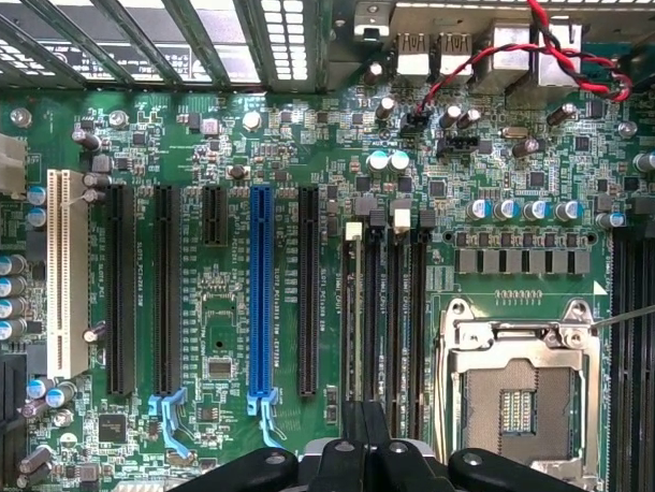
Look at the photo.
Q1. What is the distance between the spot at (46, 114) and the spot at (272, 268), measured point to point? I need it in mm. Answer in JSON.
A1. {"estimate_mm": 120}

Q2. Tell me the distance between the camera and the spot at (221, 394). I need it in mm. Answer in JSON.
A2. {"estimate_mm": 188}

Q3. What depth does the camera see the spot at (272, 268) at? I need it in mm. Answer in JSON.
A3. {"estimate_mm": 185}

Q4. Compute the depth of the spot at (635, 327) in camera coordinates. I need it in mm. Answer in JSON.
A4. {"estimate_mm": 191}

